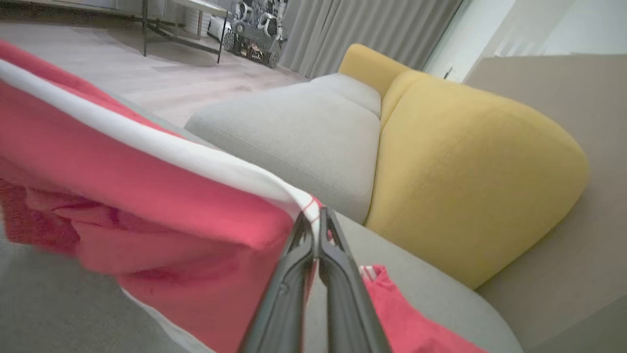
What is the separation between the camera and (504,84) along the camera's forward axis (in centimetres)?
100.4

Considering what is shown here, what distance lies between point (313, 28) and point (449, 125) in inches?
134.61

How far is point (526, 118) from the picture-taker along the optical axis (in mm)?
434

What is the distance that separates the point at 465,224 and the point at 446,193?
3.30 inches

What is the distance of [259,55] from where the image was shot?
297.1 centimetres

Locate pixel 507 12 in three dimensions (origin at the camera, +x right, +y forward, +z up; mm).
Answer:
(1083, 1287, 1032)

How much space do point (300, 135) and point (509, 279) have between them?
632 mm

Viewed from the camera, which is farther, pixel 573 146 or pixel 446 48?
pixel 446 48

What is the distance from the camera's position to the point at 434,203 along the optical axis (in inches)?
20.18

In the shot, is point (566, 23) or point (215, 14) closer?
point (566, 23)

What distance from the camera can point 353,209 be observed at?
2.131ft

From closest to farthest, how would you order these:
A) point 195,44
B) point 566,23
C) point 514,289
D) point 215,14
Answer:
1. point 514,289
2. point 566,23
3. point 215,14
4. point 195,44

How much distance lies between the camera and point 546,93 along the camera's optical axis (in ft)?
2.359

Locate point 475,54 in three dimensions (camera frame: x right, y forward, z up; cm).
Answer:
(101.0, 147.1, 88.6)

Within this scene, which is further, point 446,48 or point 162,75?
point 446,48

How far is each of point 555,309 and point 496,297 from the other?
126 millimetres

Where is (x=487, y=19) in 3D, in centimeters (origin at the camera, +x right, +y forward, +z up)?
(117.1, 157.0, 119.9)

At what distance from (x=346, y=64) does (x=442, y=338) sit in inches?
112.95

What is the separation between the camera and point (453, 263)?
1.849 feet

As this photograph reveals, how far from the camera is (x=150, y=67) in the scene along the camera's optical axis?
1605 mm

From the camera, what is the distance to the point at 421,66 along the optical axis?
10.154 ft

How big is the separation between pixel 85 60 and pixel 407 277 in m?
1.986

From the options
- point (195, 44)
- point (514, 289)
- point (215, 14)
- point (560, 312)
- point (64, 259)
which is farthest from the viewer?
point (195, 44)
